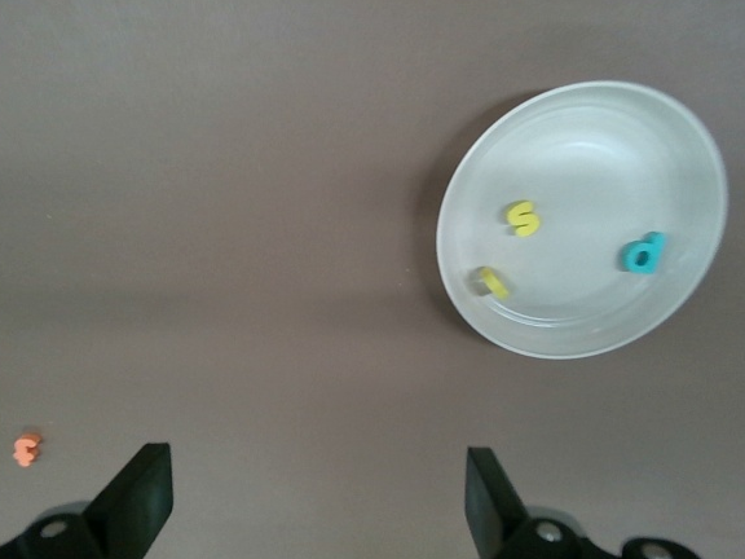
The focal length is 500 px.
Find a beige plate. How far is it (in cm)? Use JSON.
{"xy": [662, 130], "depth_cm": 33.1}
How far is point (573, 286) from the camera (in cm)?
38.2
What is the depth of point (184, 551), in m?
0.484
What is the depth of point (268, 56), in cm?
33.1
